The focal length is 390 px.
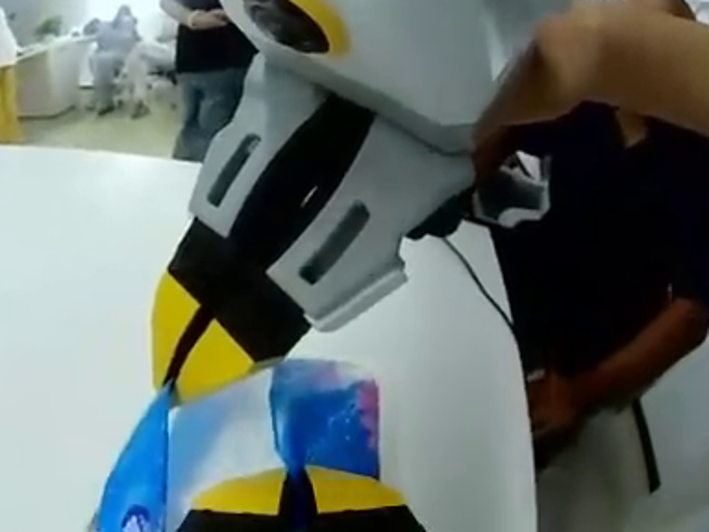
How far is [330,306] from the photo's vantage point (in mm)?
109

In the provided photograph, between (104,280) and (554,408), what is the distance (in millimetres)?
666

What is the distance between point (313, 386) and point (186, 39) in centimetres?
132.4

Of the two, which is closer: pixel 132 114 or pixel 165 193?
pixel 165 193

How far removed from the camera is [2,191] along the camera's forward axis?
1.415ft

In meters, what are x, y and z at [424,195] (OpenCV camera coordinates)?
(0.019, -0.019, 0.101)

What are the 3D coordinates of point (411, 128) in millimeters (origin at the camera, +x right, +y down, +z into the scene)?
(15, -35, 94)

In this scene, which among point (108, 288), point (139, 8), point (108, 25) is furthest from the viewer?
point (139, 8)

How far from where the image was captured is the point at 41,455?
188 mm

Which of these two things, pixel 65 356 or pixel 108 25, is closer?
pixel 65 356

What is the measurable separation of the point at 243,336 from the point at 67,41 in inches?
168.25

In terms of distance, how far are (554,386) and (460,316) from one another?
0.316 m

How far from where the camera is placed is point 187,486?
102 mm

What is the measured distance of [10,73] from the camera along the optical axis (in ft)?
5.403

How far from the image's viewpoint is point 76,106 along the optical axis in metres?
2.970

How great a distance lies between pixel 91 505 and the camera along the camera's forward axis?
0.176 m

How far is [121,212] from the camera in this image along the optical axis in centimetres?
43.7

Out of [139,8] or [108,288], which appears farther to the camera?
[139,8]

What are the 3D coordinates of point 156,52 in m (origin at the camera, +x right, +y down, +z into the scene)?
(-1.667, -1.942, 2.770)

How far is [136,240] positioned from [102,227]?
6.0cm

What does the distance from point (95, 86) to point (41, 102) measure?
1.888 feet

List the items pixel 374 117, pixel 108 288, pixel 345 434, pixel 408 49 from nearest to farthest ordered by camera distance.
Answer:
1. pixel 408 49
2. pixel 374 117
3. pixel 345 434
4. pixel 108 288

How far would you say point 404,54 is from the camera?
0.068 metres
